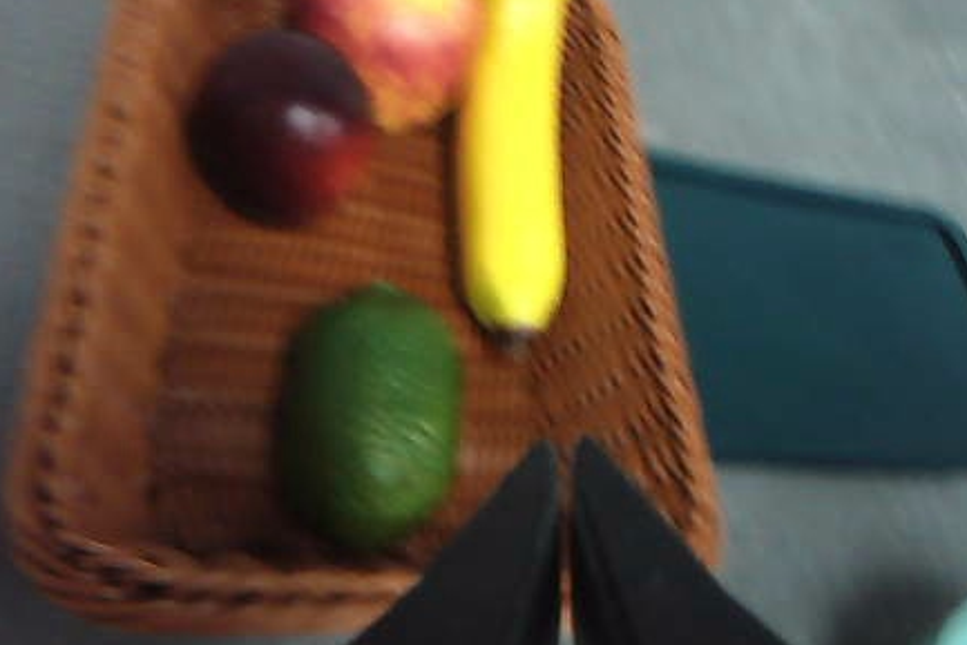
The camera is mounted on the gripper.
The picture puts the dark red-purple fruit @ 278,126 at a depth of 0.33 metres.
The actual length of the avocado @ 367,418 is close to 0.08 metres.
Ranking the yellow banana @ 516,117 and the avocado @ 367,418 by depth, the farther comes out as the yellow banana.
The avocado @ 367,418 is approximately 0.05 metres in width.
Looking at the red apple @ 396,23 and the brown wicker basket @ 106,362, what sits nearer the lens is the brown wicker basket.
